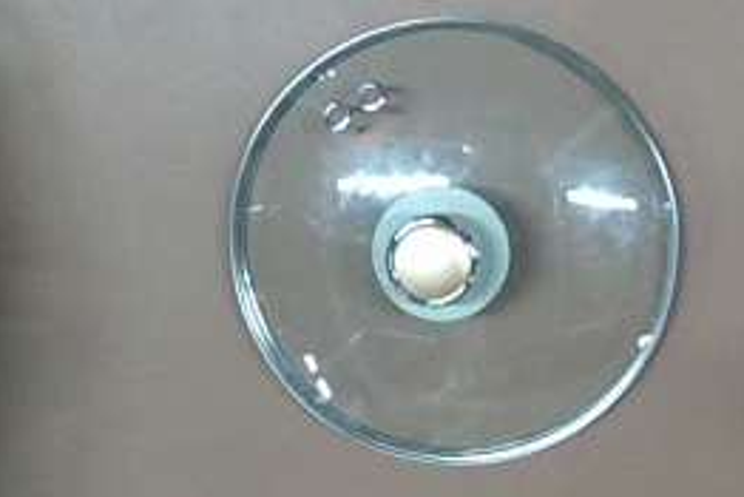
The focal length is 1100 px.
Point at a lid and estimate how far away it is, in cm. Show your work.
Location: (458, 225)
Endpoints: (231, 239), (677, 239)
Apparent span = 677 - 231 = 446 px
True span ≈ 24.0 cm
Depth = focal length · true span / apparent span = 1100 · 24.0 / 446 = 59.2 cm
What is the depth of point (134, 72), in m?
0.597
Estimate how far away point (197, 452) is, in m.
0.625
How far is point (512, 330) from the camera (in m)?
0.595
